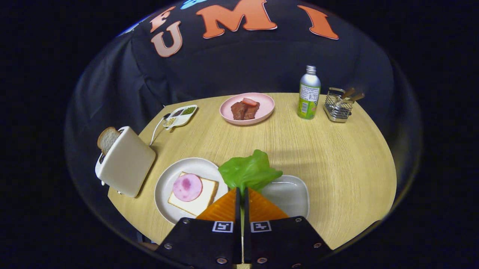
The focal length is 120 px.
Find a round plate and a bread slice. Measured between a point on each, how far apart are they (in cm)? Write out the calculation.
Round plate: at (260, 97), depth ≈ 48.4 cm
Bread slice: at (193, 206), depth ≈ 20.2 cm
Offset across the image ≈ 40.0 cm
Depth offset = 48.4 - 20.2 = 28.2 cm
Straight-line distance = √(offset across the image² + depth offset²) = √(40.0² + 28.2²) = 48.9 cm
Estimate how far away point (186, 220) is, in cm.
6.2
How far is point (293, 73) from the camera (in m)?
0.48
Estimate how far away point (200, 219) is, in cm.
6.7
